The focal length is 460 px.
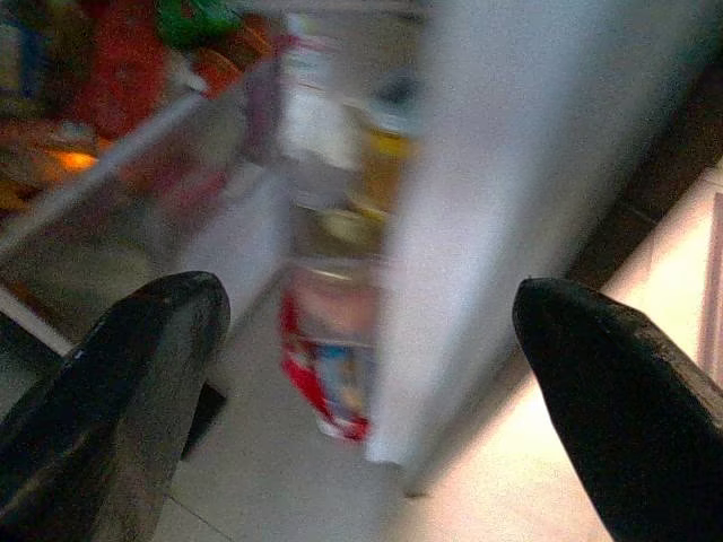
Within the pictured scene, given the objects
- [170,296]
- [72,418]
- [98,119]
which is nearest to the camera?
[72,418]

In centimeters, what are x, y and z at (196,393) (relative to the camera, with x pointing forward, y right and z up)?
(8.8, -3.2, -2.5)

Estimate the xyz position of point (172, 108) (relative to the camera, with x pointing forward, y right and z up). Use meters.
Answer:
(0.624, -0.260, 0.215)

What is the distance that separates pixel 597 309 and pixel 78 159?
1.973 ft

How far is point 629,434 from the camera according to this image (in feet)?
0.231

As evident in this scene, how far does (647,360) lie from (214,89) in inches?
28.26

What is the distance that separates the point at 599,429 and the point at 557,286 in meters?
0.028

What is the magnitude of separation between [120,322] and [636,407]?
0.080 m

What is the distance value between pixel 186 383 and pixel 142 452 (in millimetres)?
17

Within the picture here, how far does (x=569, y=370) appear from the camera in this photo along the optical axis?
83 millimetres

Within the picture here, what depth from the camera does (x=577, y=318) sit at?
0.081 metres

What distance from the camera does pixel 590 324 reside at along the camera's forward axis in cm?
7.7

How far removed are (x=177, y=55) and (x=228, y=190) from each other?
0.939ft

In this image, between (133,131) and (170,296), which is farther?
(133,131)

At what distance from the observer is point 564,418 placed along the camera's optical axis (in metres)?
0.082

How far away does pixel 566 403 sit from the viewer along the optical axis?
8.2 cm

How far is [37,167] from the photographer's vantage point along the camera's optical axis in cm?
51.3

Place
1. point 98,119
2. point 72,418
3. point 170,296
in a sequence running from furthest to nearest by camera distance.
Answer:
1. point 98,119
2. point 170,296
3. point 72,418

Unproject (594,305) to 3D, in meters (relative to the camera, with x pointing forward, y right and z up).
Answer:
(0.078, 0.040, -0.007)

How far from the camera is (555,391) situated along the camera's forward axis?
0.277 ft

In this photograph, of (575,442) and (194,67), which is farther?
(194,67)

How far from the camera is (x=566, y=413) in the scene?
8.2 cm

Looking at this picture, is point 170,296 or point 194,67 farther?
point 194,67
